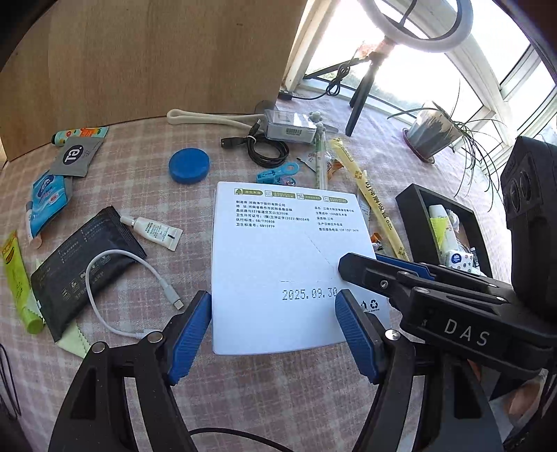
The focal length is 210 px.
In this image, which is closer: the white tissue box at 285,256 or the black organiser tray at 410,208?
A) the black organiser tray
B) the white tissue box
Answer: B
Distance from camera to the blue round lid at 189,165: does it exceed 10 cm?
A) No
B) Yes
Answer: B
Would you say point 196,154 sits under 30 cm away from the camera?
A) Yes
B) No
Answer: A
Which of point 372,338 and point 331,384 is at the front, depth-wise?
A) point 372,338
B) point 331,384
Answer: A
